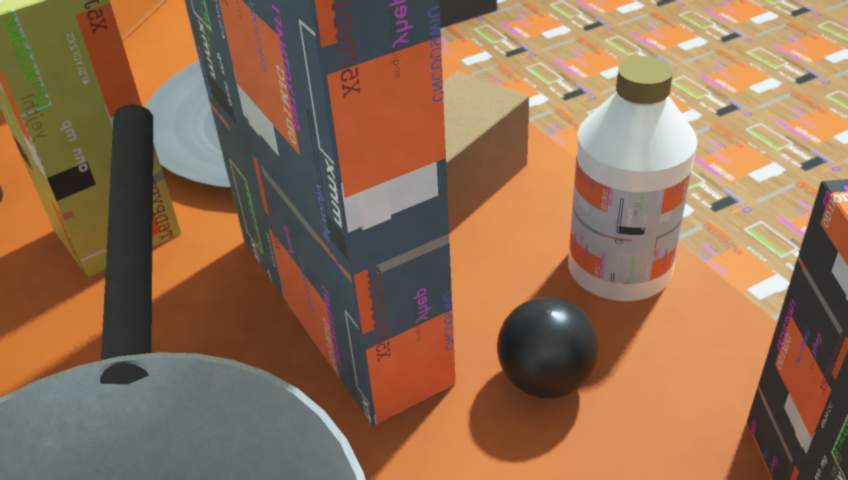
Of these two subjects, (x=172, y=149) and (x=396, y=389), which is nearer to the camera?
(x=396, y=389)

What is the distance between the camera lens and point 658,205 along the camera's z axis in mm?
504

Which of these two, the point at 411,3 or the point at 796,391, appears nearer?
the point at 411,3

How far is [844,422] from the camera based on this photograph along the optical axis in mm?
367

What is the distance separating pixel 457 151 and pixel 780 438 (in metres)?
0.265

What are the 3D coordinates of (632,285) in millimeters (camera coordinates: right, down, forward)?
(130, 28, 544)

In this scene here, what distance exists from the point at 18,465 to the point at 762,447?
366 mm

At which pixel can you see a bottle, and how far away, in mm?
[631, 186], 495 mm

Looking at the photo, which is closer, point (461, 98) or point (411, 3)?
point (411, 3)

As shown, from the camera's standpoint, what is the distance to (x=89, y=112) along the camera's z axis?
536 mm

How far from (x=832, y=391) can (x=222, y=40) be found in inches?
13.33

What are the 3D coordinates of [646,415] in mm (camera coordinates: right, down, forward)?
(124, 98, 486)

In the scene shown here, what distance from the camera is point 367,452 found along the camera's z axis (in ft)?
1.564

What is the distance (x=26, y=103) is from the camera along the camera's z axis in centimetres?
50.8

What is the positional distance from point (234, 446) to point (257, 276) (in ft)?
0.618

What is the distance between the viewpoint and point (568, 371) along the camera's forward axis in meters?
0.464

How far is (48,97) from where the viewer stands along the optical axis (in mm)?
515

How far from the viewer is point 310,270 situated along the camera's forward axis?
47.8 cm
